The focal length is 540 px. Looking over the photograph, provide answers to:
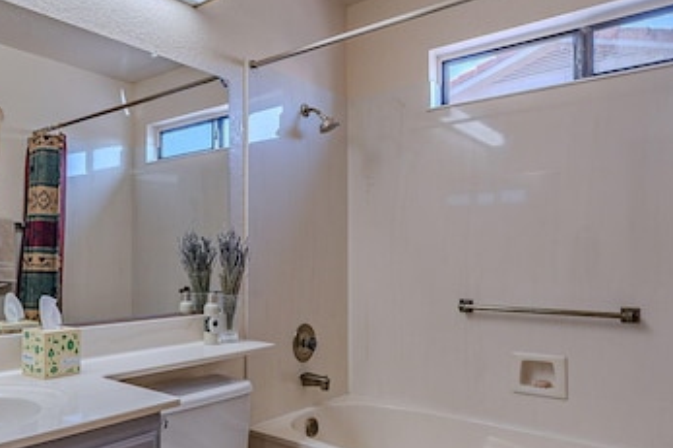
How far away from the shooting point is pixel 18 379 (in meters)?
1.26

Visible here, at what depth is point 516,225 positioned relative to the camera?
2426mm

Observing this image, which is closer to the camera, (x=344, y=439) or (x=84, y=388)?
(x=84, y=388)

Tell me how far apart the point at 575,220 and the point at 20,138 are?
2042 millimetres

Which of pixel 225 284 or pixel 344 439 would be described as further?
pixel 344 439

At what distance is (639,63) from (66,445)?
7.73 feet

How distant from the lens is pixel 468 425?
2.41 metres

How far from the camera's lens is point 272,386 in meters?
2.28

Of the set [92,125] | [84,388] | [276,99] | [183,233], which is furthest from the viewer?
[276,99]

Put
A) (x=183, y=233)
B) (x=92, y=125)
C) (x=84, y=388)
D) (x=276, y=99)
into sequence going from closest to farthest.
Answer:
(x=84, y=388) → (x=92, y=125) → (x=183, y=233) → (x=276, y=99)

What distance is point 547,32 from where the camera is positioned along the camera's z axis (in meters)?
2.46

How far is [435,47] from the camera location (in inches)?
103

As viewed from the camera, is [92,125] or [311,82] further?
[311,82]

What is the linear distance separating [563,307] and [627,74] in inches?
35.8

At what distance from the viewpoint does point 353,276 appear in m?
2.78

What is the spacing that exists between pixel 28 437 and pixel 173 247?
1.10 m

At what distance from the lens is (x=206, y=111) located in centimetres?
206

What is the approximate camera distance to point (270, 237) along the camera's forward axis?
90.6 inches

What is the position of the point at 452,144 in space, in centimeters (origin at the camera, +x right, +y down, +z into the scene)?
(50, -35, 257)

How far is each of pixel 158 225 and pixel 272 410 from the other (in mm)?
966

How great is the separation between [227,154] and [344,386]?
4.38ft

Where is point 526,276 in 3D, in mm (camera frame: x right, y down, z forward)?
(763, 225, 2394)

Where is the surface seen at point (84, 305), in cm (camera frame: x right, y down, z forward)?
(-80, 26, 159)
